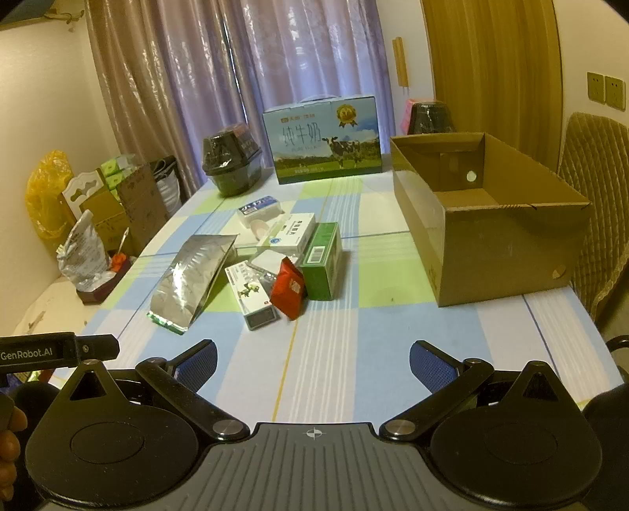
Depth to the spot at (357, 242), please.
0.487 m.
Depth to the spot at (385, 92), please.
1.359 m.
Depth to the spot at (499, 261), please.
0.288 m.
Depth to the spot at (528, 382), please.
0.063 m.
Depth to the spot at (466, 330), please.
0.301 m.
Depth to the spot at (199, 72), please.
1.351 m.
